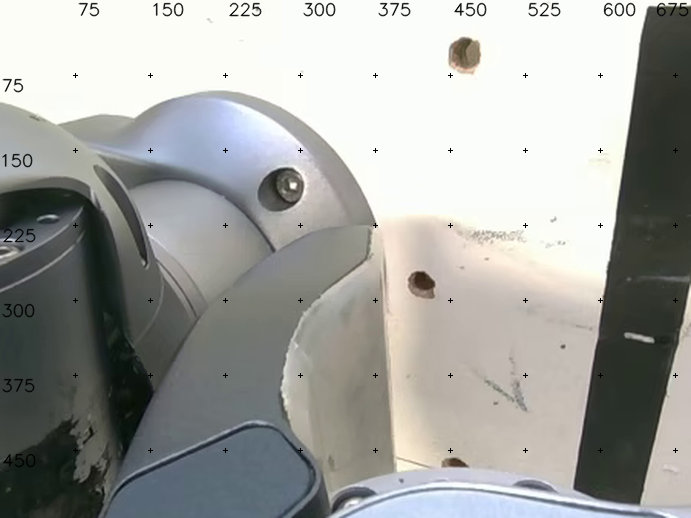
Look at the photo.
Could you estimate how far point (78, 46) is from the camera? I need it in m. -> Seen from the camera, point (78, 46) lies at a depth of 0.209 m.
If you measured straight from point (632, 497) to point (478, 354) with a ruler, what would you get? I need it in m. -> The distance separating point (632, 497) and point (478, 354) is roughly 0.066 m.
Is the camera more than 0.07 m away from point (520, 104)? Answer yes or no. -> Yes.
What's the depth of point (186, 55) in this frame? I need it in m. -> From where the picture was taken, point (186, 55) is about 0.191 m away.
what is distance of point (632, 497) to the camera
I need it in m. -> The depth at point (632, 497) is 0.179 m.
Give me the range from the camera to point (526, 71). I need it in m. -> The z-distance from the camera to point (526, 71) is 0.147 m.
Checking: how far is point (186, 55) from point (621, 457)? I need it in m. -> The vector from point (186, 55) to point (621, 457) has a length of 0.183 m.
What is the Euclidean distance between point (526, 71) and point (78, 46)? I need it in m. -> Point (78, 46) lies at a distance from point (526, 71) of about 0.150 m.
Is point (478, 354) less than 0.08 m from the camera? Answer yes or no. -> No.
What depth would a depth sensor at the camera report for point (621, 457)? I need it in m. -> From where the picture was taken, point (621, 457) is about 0.175 m away.
